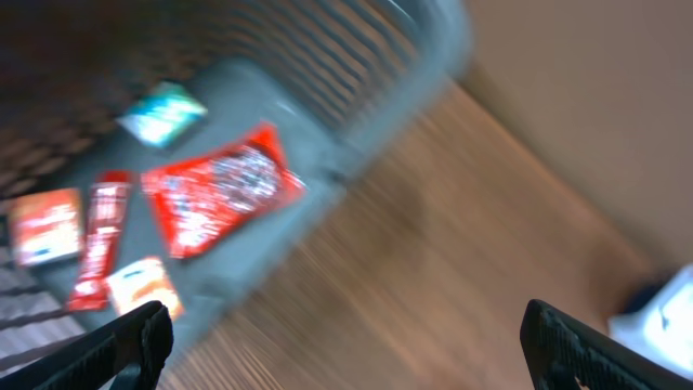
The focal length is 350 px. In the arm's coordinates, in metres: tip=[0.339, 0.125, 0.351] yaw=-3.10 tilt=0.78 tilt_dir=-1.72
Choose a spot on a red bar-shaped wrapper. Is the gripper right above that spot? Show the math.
Red bar-shaped wrapper: pixel (112, 190)
Where the gripper would land: (293, 308)
Offset right in the picture: about -0.216 m
Offset up in the picture: about 0.128 m
Picture right, in the arm's axes = (cos(yaw), sin(yaw)) = (cos(-3.10), sin(-3.10)) = (-0.999, -0.042)
Picture up, in the arm's axes = (-sin(yaw), cos(yaw)) = (0.042, -0.999)
Move = offset right * picture right + offset up * picture up = -0.216 * (-0.999, -0.042) + 0.128 * (0.042, -0.999) = (0.221, -0.119) m
New position = tip + move = (0.339, 0.125) + (0.221, -0.119) = (0.560, 0.006) m
Distance to move = sqrt(0.221^2 + (-0.119)^2) = 0.251 m
Lined up (within 0.02 m)? 0.251 >= 0.02, so no
